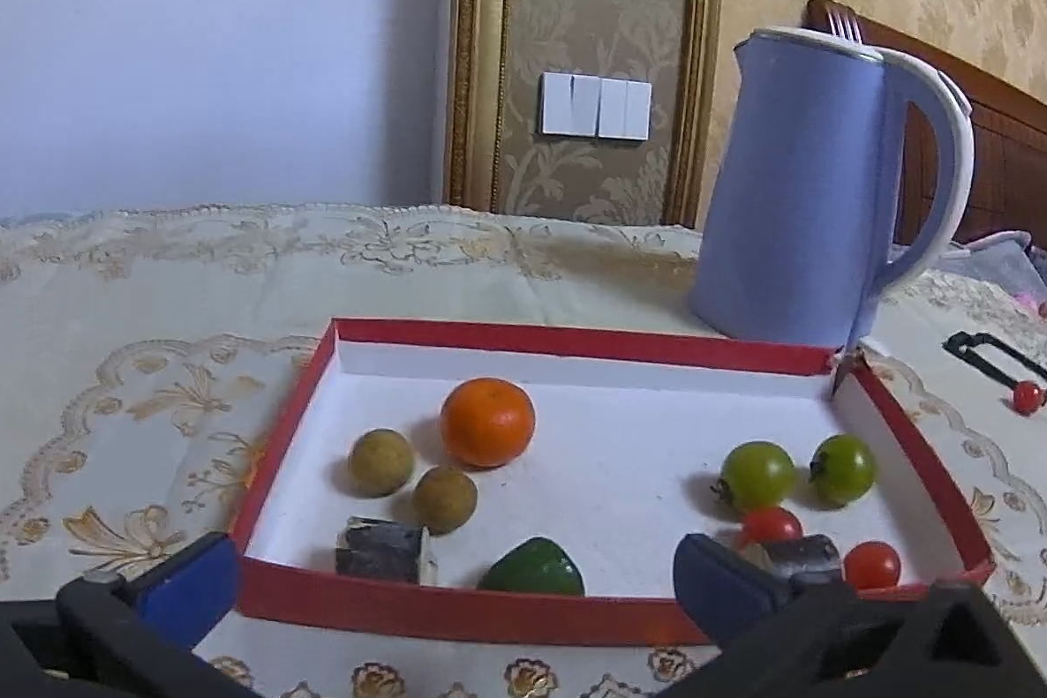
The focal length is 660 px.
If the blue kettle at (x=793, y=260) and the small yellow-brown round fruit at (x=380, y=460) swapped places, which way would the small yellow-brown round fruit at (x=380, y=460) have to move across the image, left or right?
Right
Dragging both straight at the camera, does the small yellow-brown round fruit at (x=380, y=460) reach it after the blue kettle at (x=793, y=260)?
No
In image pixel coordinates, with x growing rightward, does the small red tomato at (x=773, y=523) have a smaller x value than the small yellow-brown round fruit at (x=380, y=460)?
No
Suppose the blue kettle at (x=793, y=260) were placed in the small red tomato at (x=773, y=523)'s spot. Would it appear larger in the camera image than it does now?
Yes
